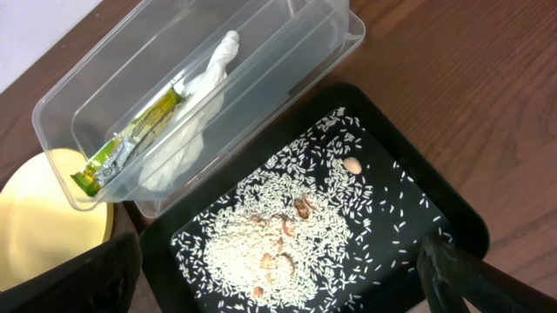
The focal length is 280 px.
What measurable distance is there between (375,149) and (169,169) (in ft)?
0.680

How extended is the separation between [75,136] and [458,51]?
39.3cm

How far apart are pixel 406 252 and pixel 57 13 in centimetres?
55.3

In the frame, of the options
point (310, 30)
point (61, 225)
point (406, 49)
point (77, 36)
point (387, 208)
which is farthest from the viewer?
point (77, 36)

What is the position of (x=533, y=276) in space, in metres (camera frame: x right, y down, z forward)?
(0.205, 0.097, 0.224)

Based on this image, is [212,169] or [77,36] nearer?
[212,169]

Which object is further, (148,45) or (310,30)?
(148,45)

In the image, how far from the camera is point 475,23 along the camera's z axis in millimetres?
276

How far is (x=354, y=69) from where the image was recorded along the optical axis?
0.298m

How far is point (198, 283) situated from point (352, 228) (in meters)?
0.169

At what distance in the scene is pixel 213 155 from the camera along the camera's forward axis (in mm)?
309

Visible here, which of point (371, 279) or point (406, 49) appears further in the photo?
point (406, 49)

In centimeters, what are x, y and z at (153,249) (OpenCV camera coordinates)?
(-13.5, 10.4, 30.9)

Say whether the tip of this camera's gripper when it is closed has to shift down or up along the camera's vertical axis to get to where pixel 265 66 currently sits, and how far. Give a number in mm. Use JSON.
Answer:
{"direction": "up", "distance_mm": 108}

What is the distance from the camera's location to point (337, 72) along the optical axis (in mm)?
303

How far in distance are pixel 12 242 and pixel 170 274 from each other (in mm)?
239

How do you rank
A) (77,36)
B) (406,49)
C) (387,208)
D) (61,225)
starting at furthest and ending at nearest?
(77,36) > (61,225) > (406,49) > (387,208)

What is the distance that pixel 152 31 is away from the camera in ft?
0.939

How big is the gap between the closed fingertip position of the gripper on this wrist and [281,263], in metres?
0.196

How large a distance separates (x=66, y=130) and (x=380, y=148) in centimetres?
31.3

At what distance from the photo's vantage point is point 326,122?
0.296 metres

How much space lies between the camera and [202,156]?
0.304 meters

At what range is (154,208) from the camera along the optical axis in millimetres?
325

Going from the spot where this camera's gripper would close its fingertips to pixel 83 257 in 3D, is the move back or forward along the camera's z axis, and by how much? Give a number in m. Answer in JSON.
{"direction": "back", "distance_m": 0.022}

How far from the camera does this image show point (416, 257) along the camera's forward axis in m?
0.250

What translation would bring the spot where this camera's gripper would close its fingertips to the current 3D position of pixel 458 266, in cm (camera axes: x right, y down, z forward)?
(4.9, -0.5, -2.0)

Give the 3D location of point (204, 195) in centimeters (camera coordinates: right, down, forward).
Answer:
(-7.8, 4.4, 31.1)
